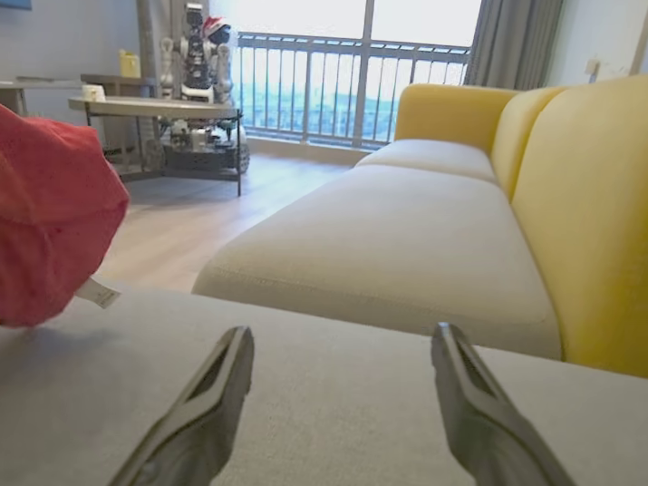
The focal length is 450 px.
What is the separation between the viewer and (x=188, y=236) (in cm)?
188.4

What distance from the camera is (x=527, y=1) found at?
3.273m

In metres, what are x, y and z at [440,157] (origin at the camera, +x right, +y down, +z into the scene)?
(0.512, -0.369, 2.005)

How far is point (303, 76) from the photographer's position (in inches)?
163.76

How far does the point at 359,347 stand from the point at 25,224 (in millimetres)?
280

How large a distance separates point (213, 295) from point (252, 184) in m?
2.286

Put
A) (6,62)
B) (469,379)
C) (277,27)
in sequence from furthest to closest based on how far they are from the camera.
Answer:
(277,27) > (6,62) > (469,379)

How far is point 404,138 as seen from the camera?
9.780 ft

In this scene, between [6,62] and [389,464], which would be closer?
[389,464]

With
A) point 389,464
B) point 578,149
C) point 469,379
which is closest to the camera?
point 469,379

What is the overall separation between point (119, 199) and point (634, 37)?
6.115ft

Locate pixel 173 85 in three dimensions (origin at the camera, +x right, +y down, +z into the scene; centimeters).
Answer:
(-95.8, -99.4, 302.3)

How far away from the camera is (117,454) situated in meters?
0.261

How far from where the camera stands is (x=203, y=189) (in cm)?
269.8

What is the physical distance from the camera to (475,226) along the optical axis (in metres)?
0.961

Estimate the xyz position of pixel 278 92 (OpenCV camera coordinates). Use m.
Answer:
(-0.405, -1.342, 4.261)

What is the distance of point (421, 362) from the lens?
0.388m

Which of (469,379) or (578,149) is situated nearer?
(469,379)

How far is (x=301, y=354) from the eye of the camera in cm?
38.4

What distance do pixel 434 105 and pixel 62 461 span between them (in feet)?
9.490

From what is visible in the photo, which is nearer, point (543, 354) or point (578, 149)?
point (543, 354)

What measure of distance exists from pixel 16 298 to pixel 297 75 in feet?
13.488

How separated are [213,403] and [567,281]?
2.352ft
